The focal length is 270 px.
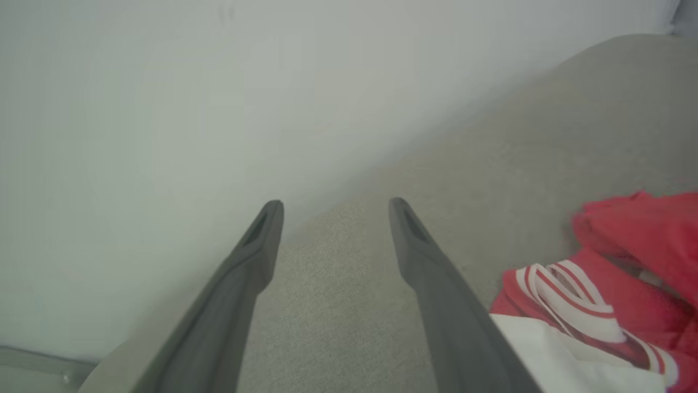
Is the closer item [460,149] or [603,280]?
[603,280]

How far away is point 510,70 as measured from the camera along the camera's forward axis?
0.58 meters

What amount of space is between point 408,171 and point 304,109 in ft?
0.64

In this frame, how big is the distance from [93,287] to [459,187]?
2.103ft

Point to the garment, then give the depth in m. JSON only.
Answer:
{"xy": [627, 284], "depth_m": 0.199}

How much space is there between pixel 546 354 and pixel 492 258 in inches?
3.80

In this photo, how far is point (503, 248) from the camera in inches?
10.89

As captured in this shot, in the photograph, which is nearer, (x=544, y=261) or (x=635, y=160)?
(x=544, y=261)

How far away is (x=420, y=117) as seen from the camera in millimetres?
549

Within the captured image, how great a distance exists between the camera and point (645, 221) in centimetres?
19.2

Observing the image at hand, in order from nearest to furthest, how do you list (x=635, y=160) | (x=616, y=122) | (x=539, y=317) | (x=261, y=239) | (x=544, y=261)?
(x=261, y=239) → (x=539, y=317) → (x=544, y=261) → (x=635, y=160) → (x=616, y=122)

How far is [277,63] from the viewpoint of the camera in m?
0.39

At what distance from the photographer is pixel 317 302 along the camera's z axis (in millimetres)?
304

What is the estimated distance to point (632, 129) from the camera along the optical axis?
32.4cm

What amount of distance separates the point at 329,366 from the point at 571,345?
0.653 ft

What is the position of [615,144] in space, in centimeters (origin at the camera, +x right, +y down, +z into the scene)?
(33.0, -5.4, 31.6)

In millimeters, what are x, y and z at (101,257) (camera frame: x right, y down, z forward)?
(-417, 118, 433)

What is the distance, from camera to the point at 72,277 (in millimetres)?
430
